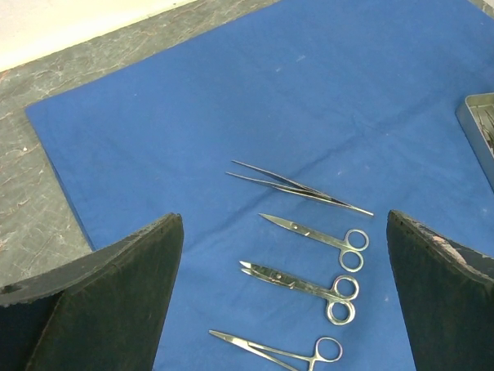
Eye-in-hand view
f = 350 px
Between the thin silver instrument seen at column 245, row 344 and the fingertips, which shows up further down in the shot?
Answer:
The thin silver instrument seen at column 245, row 344
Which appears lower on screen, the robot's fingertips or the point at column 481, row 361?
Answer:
The point at column 481, row 361
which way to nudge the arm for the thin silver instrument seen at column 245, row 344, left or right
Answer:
left
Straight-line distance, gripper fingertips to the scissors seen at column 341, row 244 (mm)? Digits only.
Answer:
286
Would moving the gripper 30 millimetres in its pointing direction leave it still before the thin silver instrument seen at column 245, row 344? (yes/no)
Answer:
No
